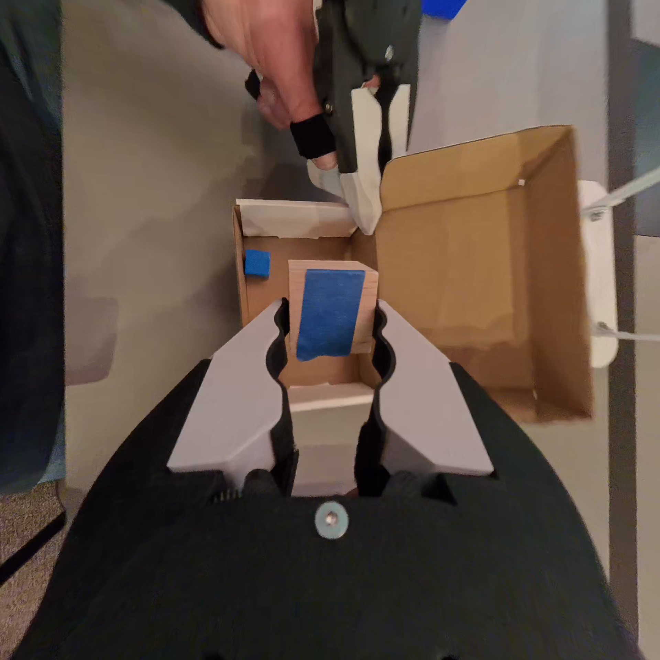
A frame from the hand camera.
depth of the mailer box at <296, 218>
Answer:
8.8 inches
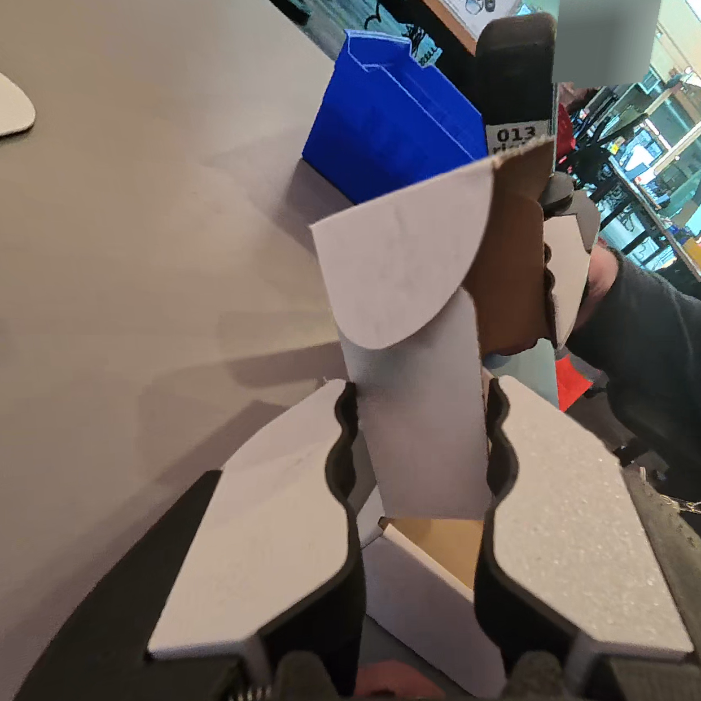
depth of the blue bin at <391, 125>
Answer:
16.1 inches
